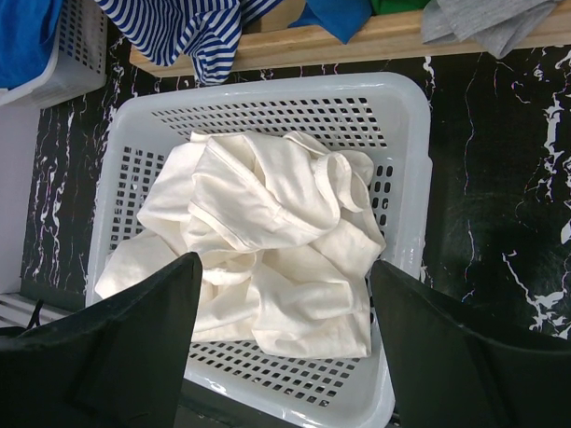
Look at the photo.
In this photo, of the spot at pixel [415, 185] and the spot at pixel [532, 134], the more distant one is the spot at pixel [532, 134].
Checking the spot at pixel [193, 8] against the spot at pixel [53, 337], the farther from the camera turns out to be the spot at pixel [193, 8].
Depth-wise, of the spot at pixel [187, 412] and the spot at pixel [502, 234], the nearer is the spot at pixel [502, 234].
